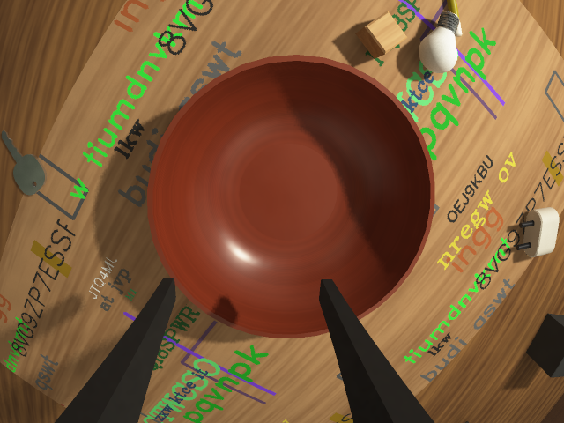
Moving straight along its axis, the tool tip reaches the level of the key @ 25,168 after 7.5 centimeters.
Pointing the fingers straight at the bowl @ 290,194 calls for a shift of 2.6 centimeters to the right and 2.6 centimeters up.
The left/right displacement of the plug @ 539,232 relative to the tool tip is 23.3 centimeters to the right.
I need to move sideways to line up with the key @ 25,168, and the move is 15.8 centimeters to the left.
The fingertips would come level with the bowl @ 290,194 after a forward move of 7.4 centimeters.
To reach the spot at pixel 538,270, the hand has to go right.
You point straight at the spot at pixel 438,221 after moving 13.7 centimeters to the right and 0.6 centimeters up.
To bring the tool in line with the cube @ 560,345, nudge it right.
